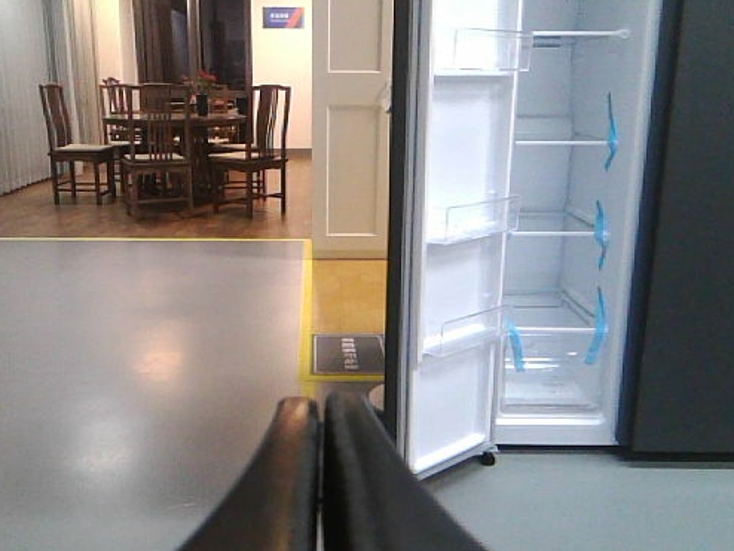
The distance between the lens and the tall flat door at (456, 259) is 1.8 m.
The depth of the tall fridge at (553, 186) exceeds that of point (696, 98) by 0.6 m.
Point (719, 72) appears at a camera distance of 1.8 m.
